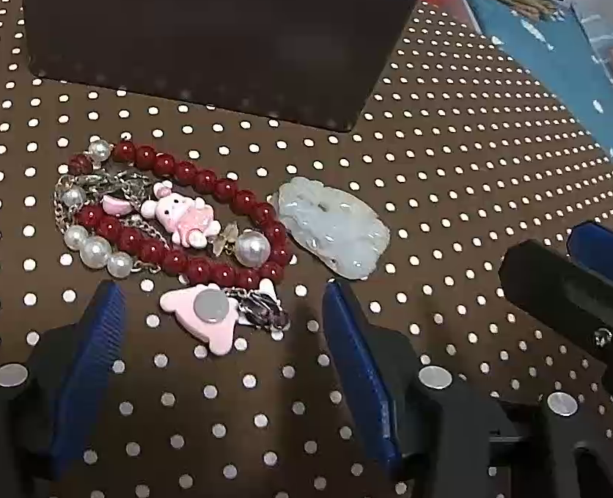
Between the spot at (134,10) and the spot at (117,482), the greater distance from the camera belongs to the spot at (134,10).
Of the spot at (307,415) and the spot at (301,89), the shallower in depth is the spot at (307,415).
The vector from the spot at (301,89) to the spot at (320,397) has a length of 11.2 cm.
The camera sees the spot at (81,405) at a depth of 7.5 cm.
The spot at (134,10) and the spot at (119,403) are 12.7 cm apart.
